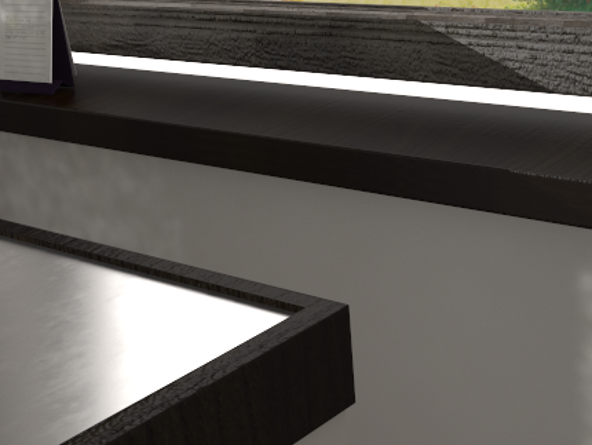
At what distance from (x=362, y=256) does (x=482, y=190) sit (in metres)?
0.23

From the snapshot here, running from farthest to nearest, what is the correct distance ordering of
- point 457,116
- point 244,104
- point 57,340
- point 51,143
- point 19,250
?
point 51,143 > point 244,104 > point 457,116 > point 19,250 > point 57,340

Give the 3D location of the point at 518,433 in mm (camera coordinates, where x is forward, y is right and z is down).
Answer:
(1369, 235, 223)

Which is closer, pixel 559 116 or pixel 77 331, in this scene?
pixel 77 331

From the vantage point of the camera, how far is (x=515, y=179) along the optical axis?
3.96 ft

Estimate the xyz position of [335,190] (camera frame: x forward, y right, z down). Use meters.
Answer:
(1.43, 0.04, -0.04)

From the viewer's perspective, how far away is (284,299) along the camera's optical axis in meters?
0.63

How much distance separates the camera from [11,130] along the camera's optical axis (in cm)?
169

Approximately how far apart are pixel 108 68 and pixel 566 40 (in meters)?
0.76

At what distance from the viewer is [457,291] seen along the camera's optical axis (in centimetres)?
136

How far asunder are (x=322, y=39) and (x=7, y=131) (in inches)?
18.7

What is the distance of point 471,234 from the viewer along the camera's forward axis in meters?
1.33

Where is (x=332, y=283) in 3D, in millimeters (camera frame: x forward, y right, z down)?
(1473, 42, 71)

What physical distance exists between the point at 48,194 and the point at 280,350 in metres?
1.25

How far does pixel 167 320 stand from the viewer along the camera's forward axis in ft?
2.04

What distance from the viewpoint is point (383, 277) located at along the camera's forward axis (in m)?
1.42

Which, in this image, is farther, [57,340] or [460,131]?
[460,131]

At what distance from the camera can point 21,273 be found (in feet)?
2.29

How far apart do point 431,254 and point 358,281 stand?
114 millimetres

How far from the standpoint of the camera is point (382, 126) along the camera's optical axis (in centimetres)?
140

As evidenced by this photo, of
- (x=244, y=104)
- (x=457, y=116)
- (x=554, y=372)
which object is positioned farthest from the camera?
(x=244, y=104)

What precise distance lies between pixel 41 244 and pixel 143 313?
0.45ft

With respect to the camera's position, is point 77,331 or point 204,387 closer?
point 204,387
